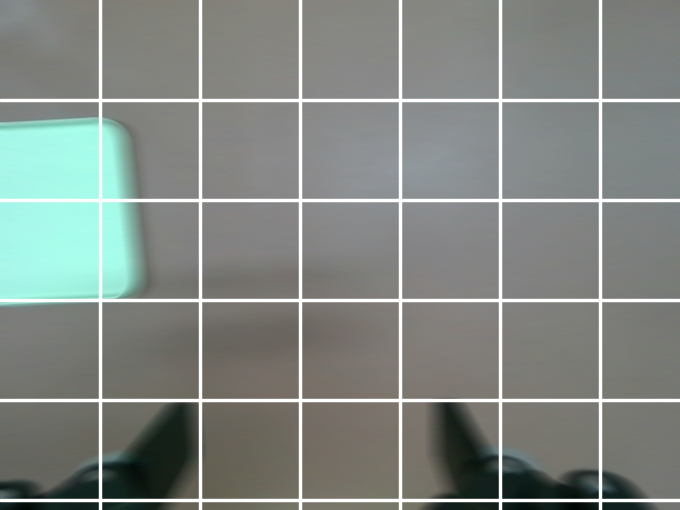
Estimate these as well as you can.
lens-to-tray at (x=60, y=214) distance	605 millimeters.
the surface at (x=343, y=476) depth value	653 millimeters.
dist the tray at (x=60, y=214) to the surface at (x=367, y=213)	456 millimeters.
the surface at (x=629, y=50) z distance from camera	576 millimeters.
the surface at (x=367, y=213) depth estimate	605 millimeters.
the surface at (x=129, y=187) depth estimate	603 millimeters.
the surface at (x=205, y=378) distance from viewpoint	636 millimeters.
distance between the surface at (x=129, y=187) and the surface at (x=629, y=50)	745 millimeters.
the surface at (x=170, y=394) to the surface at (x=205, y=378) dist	62 millimeters.
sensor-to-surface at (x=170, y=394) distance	640 millimeters.
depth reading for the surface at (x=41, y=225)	607 millimeters.
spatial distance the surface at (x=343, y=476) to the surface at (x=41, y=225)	602 millimeters.
